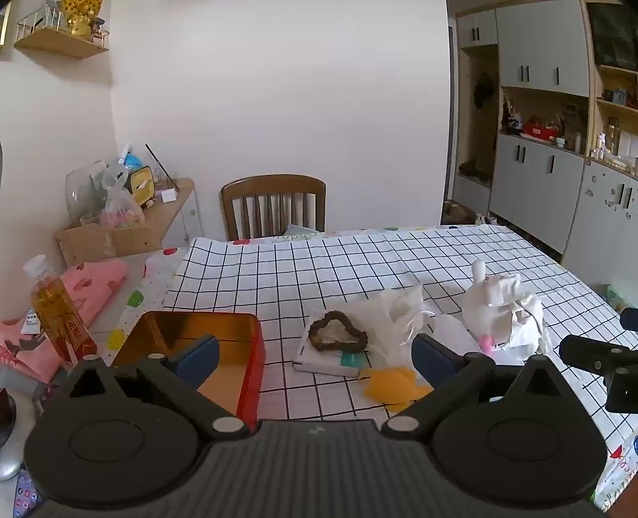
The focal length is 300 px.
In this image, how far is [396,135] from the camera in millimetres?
1350

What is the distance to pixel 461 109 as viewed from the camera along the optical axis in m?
2.73

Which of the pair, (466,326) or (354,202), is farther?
(354,202)

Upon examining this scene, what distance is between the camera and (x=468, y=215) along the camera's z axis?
2881 mm

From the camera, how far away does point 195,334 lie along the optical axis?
418mm

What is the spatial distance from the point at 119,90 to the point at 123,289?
1040 mm

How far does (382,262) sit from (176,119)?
1096mm

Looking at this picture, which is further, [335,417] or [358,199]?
[358,199]

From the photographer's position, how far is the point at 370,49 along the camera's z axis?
3.654ft

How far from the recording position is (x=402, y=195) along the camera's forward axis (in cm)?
151.2

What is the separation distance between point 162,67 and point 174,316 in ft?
3.92

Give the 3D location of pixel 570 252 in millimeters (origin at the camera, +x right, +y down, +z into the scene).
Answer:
(2004, -107, 1721)

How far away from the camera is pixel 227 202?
126.9 centimetres

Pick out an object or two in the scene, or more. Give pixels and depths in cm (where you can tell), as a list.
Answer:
- wooden chair (273, 205): 135.0 cm
- cluttered side shelf (119, 207): 73.4 cm
- pink cloth (95, 287): 53.0 cm
- brown bead bracelet (337, 337)
- checked tablecloth (319, 271): 61.5 cm
- small white box (319, 365): 37.4 cm

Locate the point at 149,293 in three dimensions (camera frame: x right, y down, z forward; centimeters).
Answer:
(-34.5, 5.9, 54.9)

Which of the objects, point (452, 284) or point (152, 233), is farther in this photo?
point (152, 233)

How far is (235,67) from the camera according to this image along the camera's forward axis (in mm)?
1052

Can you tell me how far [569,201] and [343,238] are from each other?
7.015 feet
